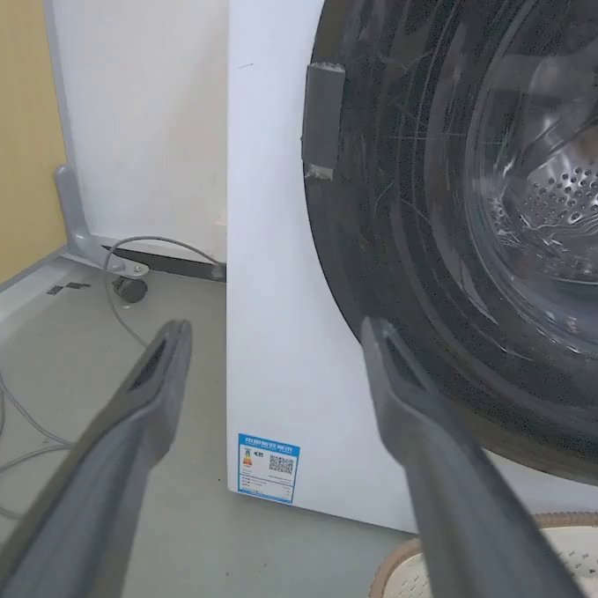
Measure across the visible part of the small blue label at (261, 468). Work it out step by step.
True size ~ 6.9 cm
Edges: (237, 465), (297, 473)
Size in pixels = sqrt((297 - 237)**2 + (473 - 465)**2) = 61 px
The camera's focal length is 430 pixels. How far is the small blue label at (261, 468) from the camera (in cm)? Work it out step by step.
Distance = focal length * true size / size in pixels = 430 * 6.9 / 61 = 48.6 cm
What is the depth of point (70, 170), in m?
0.872
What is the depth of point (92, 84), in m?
0.809
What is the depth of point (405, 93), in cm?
23.5
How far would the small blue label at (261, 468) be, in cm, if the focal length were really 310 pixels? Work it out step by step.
Distance = focal length * true size / size in pixels = 310 * 6.9 / 61 = 35.1 cm
